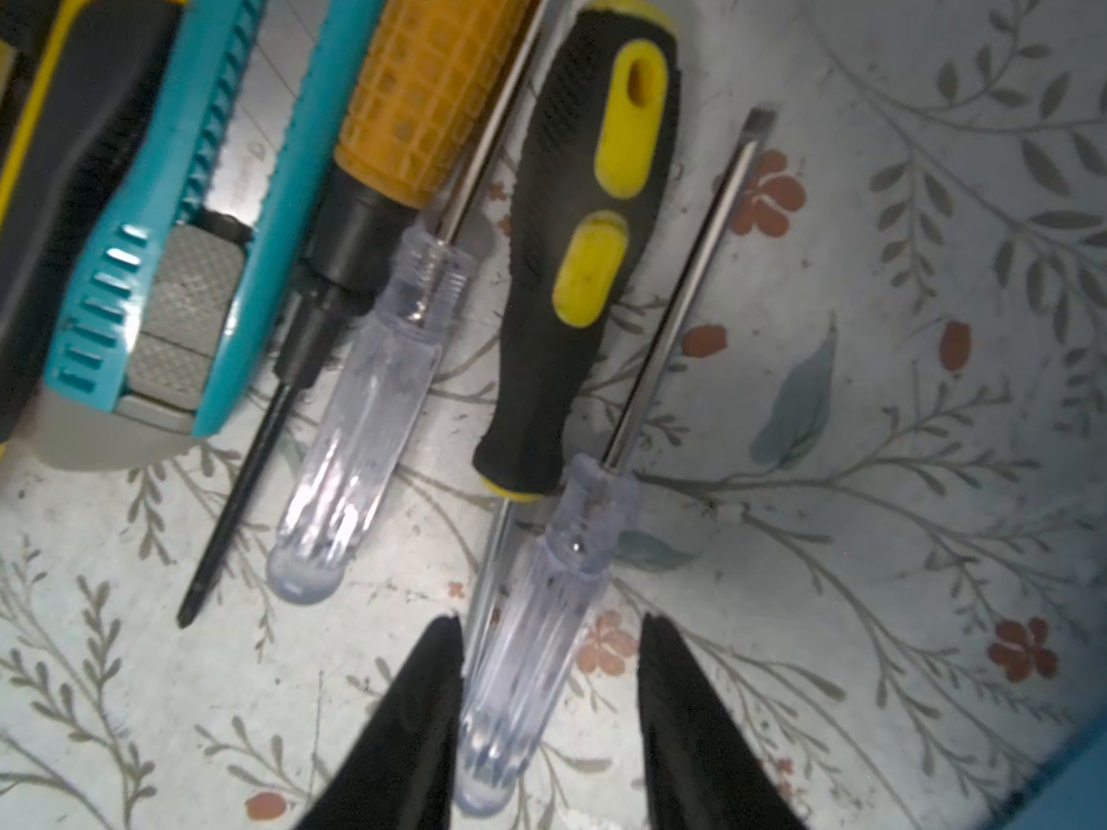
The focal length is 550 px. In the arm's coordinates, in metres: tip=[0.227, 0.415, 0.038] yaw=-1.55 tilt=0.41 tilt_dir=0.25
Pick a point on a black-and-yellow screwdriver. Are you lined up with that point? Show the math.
Black-and-yellow screwdriver: pixel (586, 237)
Spot straight below the gripper: (556, 581)
Offset right in the picture ≈ 0.006 m
Offset up in the picture ≈ 0.066 m
Picture right, in the arm's axes = (cos(yaw), sin(yaw)) = (cos(-1.55), sin(-1.55)) = (0.021, -1.000)
Picture up, in the arm's axes = (-sin(yaw), cos(yaw)) = (1.000, 0.021)
Move = offset right * picture right + offset up * picture up = 0.006 * (0.021, -1.000) + 0.066 * (1.000, 0.021) = (0.066, -0.005) m
Goal = tip + move = (0.227, 0.415) + (0.066, -0.005) = (0.293, 0.410) m
Length of the move = sqrt(0.066^2 + (-0.005)^2) = 0.066 m
Lined up (within 0.02 m)? 0.066 >= 0.02, so no
